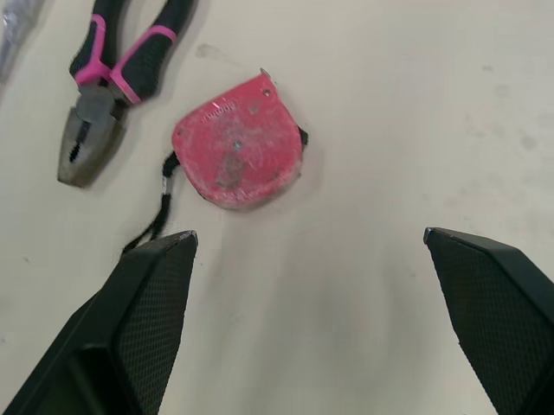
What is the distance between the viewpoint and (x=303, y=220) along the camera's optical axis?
0.530 feet

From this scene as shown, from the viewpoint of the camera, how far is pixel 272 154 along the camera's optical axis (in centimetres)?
15.5

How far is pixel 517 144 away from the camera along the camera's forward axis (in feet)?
0.529

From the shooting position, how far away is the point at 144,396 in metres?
0.065

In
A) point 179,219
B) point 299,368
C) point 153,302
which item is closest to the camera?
point 153,302

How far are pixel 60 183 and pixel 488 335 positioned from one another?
0.655 ft

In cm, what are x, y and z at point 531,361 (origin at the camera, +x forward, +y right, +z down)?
(6.1, 4.7, 2.8)

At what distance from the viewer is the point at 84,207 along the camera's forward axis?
0.576 feet

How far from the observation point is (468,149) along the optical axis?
16.3 centimetres

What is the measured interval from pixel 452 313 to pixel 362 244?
0.067 m

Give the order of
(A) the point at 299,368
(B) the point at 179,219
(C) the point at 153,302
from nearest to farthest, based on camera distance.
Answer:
(C) the point at 153,302 → (A) the point at 299,368 → (B) the point at 179,219

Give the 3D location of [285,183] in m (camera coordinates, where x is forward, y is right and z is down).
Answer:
(0.154, 0.003, -0.011)

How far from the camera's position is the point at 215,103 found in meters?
0.163

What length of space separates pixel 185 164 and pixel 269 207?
44 mm

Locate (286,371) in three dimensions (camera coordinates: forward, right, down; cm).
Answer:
(14.4, 0.4, 7.0)

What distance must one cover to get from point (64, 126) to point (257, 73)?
0.113 meters

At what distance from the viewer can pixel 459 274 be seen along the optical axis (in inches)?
3.35

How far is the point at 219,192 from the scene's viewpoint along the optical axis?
0.153m

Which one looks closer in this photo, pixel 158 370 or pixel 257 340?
pixel 158 370

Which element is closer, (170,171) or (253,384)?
(253,384)

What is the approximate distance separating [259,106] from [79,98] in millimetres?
97

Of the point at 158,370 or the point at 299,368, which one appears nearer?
the point at 158,370

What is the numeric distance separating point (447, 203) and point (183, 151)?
12.6 centimetres
